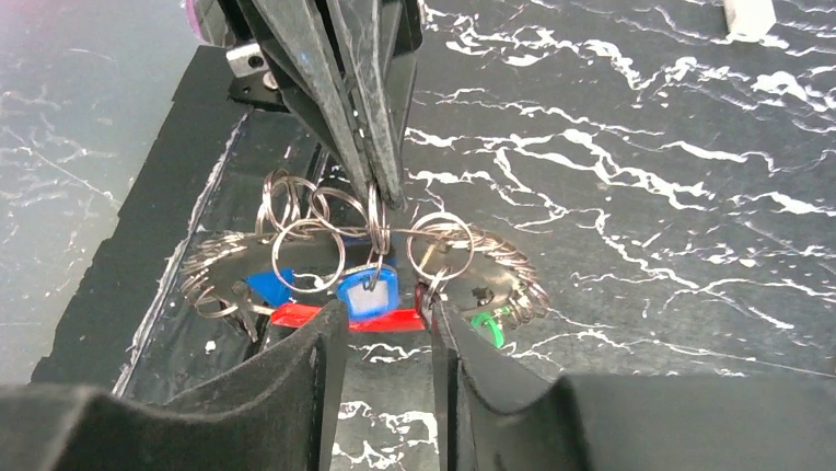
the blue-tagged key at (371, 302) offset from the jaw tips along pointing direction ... 0.7 centimetres.
